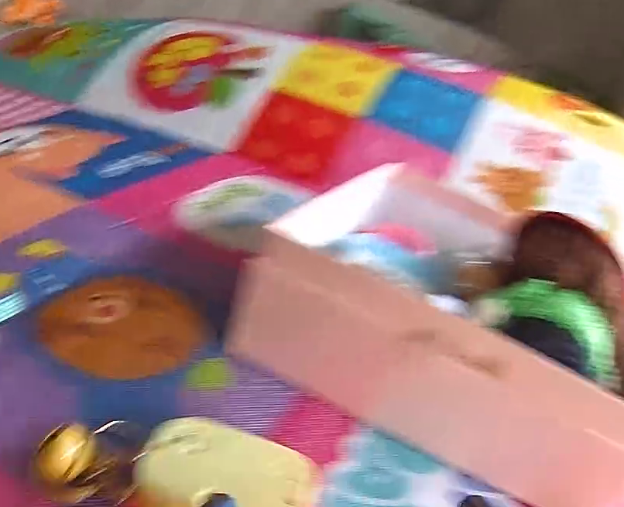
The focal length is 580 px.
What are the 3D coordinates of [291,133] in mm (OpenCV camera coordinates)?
(-21, -119, 560)

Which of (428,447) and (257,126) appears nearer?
(428,447)

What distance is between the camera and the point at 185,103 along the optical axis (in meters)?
0.584

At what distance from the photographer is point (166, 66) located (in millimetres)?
609

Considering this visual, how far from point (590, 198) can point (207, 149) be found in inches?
14.60

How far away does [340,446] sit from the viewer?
0.239 m

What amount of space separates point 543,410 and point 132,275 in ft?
0.741

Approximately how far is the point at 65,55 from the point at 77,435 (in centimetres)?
59.5

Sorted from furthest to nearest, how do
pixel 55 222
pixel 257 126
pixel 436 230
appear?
pixel 257 126 → pixel 436 230 → pixel 55 222

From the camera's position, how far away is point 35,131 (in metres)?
0.496

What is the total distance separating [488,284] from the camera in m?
0.314

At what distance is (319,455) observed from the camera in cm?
23.1

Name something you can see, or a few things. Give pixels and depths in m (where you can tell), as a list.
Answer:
- box (437,358): 0.233 m
- yellow keychain toy (244,482)
- gold bell (66,459): 0.170 m

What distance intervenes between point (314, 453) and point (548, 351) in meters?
0.113

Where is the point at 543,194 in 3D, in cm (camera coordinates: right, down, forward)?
(21.8, -6.3, 52.0)

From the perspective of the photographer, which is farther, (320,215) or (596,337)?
(320,215)

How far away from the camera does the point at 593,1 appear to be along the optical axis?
1.183 m

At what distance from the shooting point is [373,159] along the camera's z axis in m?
0.543
